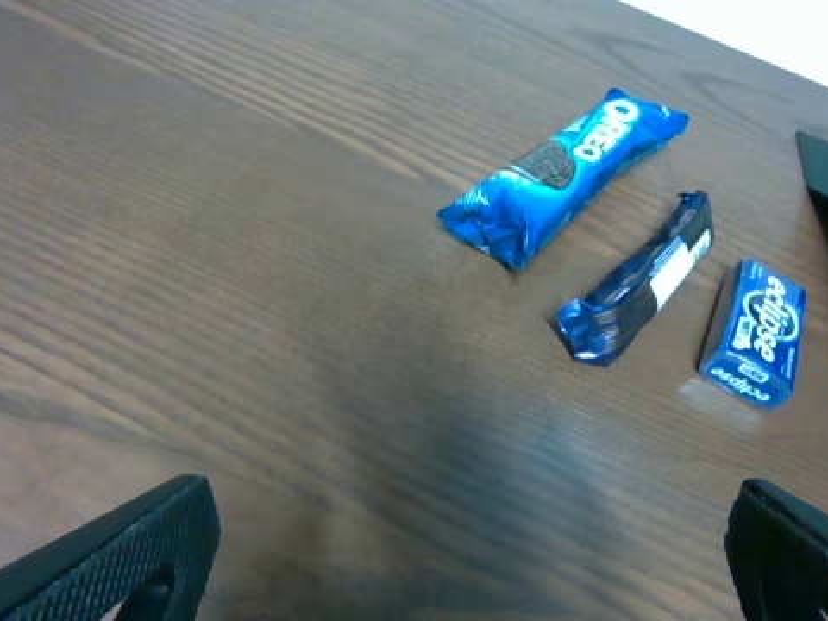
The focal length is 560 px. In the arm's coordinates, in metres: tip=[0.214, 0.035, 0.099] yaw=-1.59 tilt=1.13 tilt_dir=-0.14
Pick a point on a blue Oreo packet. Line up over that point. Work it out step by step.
Blue Oreo packet: at (516, 209)
Where the gripper would land: (378, 619)
Error right in the picture ≈ 0.043 m
Error up in the picture ≈ 0.165 m
Picture right, in the arm's axes = (cos(yaw), sin(yaw)) = (cos(-1.59), sin(-1.59)) = (-0.019, -1.000)
Picture up, in the arm's axes = (-sin(yaw), cos(yaw)) = (1.000, -0.019)
Move = error right · picture right + error up · picture up = 0.043 · (-0.019, -1.000) + 0.165 · (1.000, -0.019) = (0.164, -0.046) m
New position = tip + move = (0.214, 0.035) + (0.164, -0.046) = (0.378, -0.011) m
Length of the move = √(0.164² + (-0.046)²) = 0.170 m
Lined up to begin with (within 0.02 m)? 0.170 ≥ 0.02, so no
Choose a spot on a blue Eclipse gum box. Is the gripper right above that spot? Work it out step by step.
Blue Eclipse gum box: at (752, 342)
Where the gripper would land: (378, 619)
Error right in the picture ≈ 0.164 m
Error up in the picture ≈ 0.121 m
Picture right, in the arm's axes = (cos(yaw), sin(yaw)) = (cos(-1.59), sin(-1.59)) = (-0.019, -1.000)
Picture up, in the arm's axes = (-sin(yaw), cos(yaw)) = (1.000, -0.019)
Move = error right · picture right + error up · picture up = 0.164 · (-0.019, -1.000) + 0.121 · (1.000, -0.019) = (0.118, -0.166) m
New position = tip + move = (0.214, 0.035) + (0.118, -0.166) = (0.332, -0.131) m
Length of the move = √(0.118² + (-0.166)²) = 0.204 m
Lined up (within 0.02 m)? 0.204 ≥ 0.02, so no
